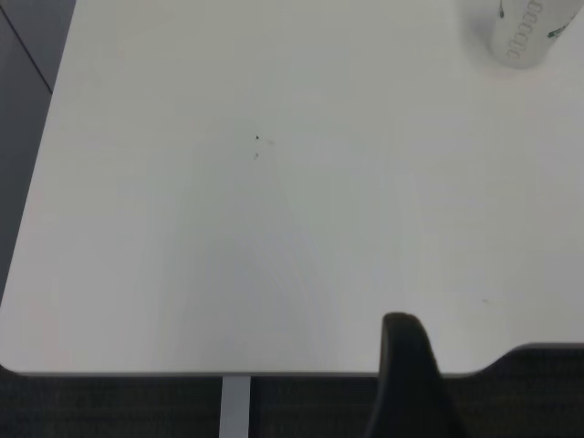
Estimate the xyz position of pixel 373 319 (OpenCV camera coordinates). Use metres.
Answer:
(0.065, 0.081, 0.481)

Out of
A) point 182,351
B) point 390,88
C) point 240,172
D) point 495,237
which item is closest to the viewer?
point 182,351

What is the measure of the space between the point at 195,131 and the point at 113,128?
0.085 metres

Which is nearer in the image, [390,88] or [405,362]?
[405,362]

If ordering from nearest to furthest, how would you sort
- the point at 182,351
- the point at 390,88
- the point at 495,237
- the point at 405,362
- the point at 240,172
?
the point at 405,362 → the point at 182,351 → the point at 495,237 → the point at 240,172 → the point at 390,88

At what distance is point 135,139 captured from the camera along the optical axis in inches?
22.47

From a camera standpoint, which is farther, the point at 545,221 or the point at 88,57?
the point at 88,57

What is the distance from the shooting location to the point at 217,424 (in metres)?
1.272

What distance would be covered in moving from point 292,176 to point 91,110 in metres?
0.225

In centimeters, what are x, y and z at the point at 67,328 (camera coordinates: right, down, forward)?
(-19.8, 8.8, 48.6)

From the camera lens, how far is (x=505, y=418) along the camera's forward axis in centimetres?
125.4

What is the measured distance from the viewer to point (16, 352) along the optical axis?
478 millimetres

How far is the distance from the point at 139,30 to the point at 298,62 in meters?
0.187

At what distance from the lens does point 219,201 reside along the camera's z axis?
536 millimetres

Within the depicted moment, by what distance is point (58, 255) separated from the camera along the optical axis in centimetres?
51.6

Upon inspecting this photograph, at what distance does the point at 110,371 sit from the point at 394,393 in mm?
426

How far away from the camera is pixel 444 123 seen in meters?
0.568

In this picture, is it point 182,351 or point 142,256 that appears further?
point 142,256

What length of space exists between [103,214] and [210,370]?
7.27 inches

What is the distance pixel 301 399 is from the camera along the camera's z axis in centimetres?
128.7

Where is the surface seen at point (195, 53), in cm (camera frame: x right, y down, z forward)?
(-11.3, -19.0, 61.9)

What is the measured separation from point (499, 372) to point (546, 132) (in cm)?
87.9

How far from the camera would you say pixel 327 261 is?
0.506 metres
